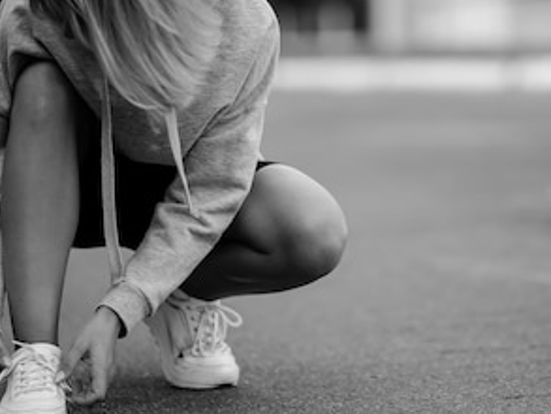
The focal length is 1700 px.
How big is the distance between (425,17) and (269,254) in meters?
33.8

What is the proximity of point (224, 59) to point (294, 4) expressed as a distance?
184 feet

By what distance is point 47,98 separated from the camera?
3560mm

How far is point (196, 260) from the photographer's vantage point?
3.67 m

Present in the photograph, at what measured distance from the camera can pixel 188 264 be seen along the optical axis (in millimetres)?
3658

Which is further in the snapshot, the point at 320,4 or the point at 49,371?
the point at 320,4

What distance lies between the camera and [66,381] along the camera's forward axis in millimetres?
3555

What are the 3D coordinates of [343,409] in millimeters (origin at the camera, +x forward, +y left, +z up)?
(3712, -148, -441)

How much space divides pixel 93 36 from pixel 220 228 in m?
0.53

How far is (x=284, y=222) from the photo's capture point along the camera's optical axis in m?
3.79

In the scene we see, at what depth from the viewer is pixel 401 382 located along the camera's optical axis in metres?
4.01

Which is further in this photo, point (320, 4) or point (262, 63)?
point (320, 4)

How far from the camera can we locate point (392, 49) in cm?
2528

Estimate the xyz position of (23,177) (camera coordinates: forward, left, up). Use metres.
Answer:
(3.57, 0.52, 0.06)

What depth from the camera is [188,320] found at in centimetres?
395

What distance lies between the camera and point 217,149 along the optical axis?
371 centimetres

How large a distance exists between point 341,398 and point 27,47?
1051mm

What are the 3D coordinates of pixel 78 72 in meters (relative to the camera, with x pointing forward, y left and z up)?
(3.56, 0.41, 0.28)

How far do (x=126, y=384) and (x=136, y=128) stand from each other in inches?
27.9

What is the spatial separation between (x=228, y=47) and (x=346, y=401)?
830mm
